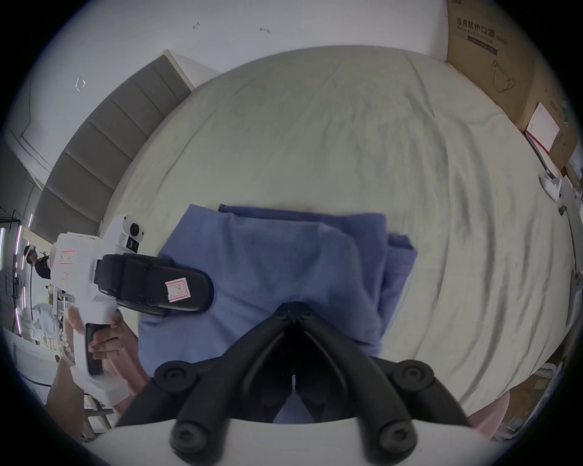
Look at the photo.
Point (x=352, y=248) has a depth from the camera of 0.129 m.
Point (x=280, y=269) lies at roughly 0.150 m from the camera.
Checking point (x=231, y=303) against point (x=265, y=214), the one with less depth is point (x=231, y=303).
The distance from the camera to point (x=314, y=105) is 0.245 m.
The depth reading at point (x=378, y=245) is 0.132 m.
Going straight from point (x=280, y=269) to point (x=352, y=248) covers 0.064 m.
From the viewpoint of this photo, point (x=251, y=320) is 0.142 m away.
